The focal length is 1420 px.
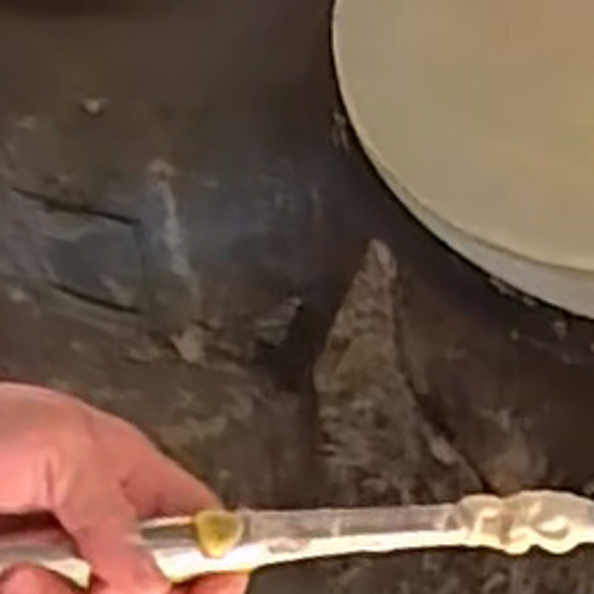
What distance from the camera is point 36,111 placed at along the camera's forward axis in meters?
1.004

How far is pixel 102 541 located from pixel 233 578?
5.0 cm

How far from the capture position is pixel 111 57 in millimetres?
921

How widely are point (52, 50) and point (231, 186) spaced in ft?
0.722

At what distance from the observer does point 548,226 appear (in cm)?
70.6

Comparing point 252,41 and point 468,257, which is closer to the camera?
point 468,257

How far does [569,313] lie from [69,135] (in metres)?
0.455

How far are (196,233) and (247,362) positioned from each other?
0.200 meters

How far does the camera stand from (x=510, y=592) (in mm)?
1454

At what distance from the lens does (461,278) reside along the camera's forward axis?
73.2 centimetres

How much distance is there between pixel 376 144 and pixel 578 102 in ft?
0.367

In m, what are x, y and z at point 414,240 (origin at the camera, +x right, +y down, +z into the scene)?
(0.062, -0.030, 0.745)

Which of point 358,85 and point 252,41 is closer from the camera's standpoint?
point 358,85

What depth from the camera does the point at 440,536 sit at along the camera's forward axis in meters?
0.478

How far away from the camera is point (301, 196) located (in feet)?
3.873

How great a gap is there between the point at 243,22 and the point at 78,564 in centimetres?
53.1

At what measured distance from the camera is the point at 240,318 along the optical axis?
125.2cm

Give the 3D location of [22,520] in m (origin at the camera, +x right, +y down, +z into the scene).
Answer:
(-0.082, 0.066, 0.442)

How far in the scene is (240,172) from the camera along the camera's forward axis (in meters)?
1.075

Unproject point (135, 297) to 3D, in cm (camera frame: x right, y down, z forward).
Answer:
(-13.8, -0.1, 123.6)
